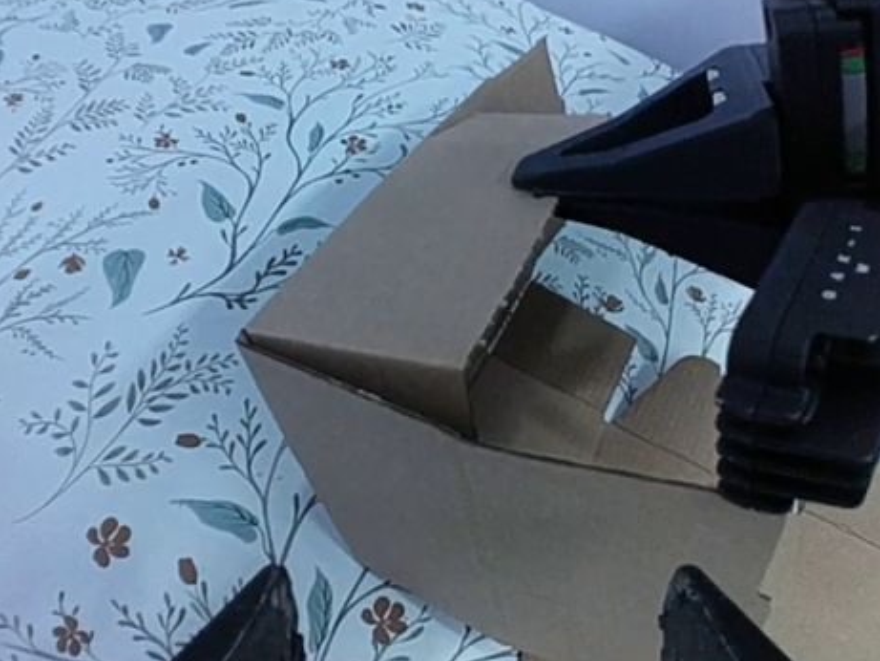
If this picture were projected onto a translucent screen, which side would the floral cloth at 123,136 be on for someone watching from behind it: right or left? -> right
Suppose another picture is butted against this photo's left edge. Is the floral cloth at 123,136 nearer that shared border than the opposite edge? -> yes
